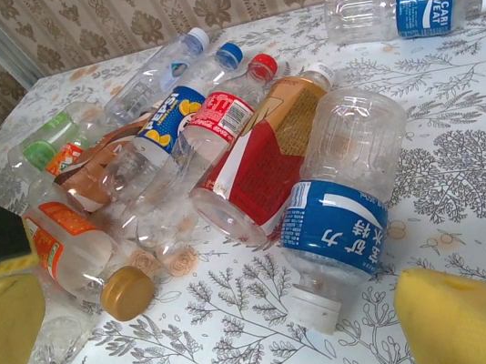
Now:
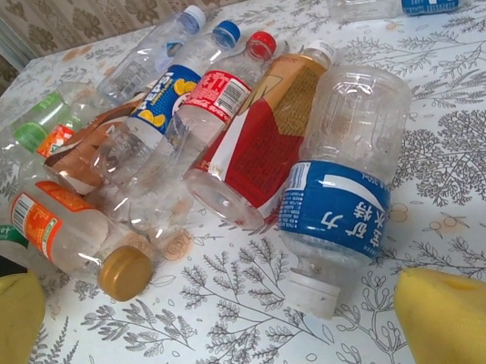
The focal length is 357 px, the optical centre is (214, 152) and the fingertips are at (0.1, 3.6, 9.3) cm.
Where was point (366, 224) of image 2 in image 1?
[365, 241]
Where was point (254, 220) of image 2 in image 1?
[257, 237]
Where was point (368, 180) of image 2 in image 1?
[366, 199]
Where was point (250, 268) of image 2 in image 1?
[254, 284]
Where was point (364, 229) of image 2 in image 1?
[363, 246]
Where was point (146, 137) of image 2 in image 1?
[153, 156]
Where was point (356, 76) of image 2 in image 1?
[353, 100]
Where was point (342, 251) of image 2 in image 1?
[342, 267]
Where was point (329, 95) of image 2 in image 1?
[327, 117]
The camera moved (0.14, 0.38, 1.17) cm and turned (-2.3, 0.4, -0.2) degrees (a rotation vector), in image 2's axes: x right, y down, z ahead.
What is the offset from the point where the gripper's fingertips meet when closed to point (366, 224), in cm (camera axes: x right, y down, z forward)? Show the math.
Same point in image 1: (365, 241)
Lens distortion: small
With the camera's turn undone = (365, 241) rotated by (2.3, -0.4, 0.2) degrees = (360, 226)
Disparity in x = 360 − 366 = -6 px, too small to triangulate
Depth by eye ≈ 20.4 cm
Right of the camera = (x − centre x) × depth / focal length = (366 − 214) × 20.4 / 357 = 8.7 cm
Down from the camera = (y − centre y) × depth / focal length = (224 − 152) × 20.4 / 357 = 4.1 cm
Offset = (right, down, depth) − fingertips = (8.7, 4.1, 20.4) − (0.1, 3.6, 9.3) = (8.6, 0.5, 11.1) cm
Between the fingers? no
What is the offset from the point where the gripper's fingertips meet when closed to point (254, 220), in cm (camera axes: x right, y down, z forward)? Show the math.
Same point in image 1: (257, 237)
Lens distortion: small
With the camera's turn undone = (257, 237) rotated by (2.3, -0.4, 0.2) degrees = (254, 222)
Disparity in y = 222 − 220 = 2 px, too small to triangulate
Depth by eye ≈ 25.4 cm
Right of the camera = (x − centre x) × depth / focal length = (254 − 214) × 25.4 / 357 = 2.8 cm
Down from the camera = (y − centre y) × depth / focal length = (220 − 152) × 25.4 / 357 = 4.8 cm
Offset = (right, down, depth) − fingertips = (2.8, 4.8, 25.4) − (0.1, 3.6, 9.3) = (2.7, 1.2, 16.1) cm
Between the fingers? no
